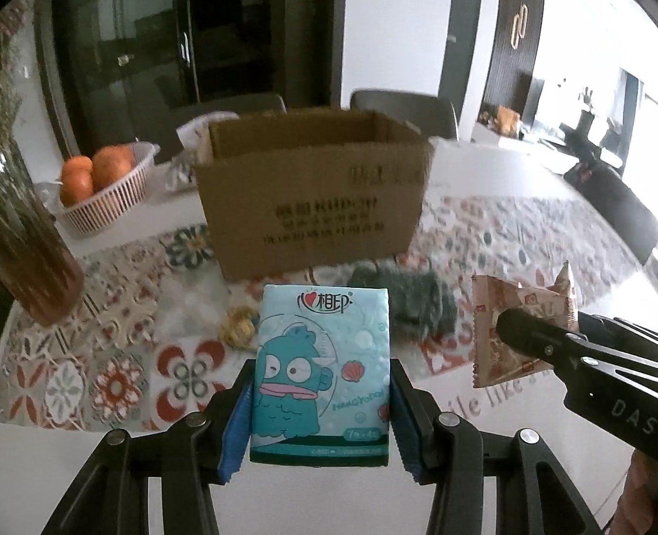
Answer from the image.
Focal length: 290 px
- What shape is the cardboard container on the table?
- It is a rectangular box with an open top.
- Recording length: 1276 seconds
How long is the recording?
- The recording is 1276 seconds long.
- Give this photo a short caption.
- Gripper around a tissue pack
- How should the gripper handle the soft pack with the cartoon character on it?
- Hold it gently by its two sides so the soft pack isn't crushed.
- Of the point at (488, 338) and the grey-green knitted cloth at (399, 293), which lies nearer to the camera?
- the point at (488, 338)
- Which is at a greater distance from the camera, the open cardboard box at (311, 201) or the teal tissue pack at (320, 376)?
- the open cardboard box
